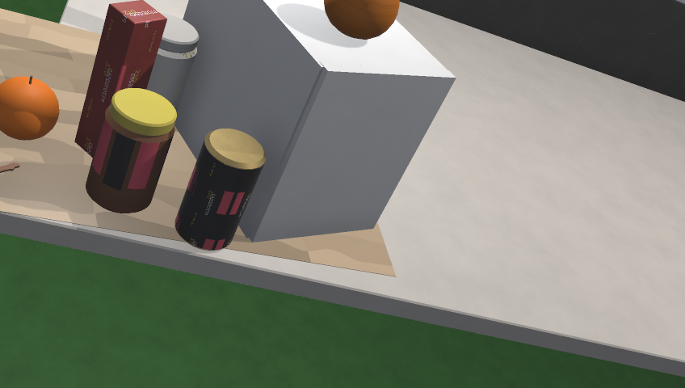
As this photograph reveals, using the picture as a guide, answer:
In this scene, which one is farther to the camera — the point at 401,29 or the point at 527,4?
the point at 527,4

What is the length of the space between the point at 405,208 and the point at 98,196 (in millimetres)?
423

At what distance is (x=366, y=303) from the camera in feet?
3.02

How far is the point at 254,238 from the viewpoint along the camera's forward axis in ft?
2.93

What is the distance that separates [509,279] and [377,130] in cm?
30.8

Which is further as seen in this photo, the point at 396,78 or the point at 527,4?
the point at 527,4

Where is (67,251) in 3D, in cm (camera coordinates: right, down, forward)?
(-63.5, 13.3, 182.4)

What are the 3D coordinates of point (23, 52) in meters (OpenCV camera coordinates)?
(-0.408, -0.180, 1.009)

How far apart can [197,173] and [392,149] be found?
23.3 centimetres

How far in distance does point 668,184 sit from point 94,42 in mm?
1075

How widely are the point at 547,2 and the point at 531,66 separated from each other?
0.527ft

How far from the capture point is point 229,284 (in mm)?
1951

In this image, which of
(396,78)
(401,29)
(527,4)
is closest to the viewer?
(396,78)

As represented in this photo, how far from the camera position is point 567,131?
1.53 m

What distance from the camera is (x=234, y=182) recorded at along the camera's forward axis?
79.8cm

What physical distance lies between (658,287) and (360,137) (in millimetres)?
592

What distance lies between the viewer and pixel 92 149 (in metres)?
0.90

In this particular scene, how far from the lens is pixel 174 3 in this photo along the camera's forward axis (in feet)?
4.23

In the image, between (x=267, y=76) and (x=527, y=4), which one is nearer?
(x=267, y=76)

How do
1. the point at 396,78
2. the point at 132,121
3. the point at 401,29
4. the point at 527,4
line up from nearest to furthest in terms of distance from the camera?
the point at 132,121 < the point at 396,78 < the point at 401,29 < the point at 527,4

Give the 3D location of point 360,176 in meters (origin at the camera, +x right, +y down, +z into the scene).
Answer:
(0.021, -0.020, 0.919)

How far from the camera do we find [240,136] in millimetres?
827

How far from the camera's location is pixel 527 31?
71.28 inches
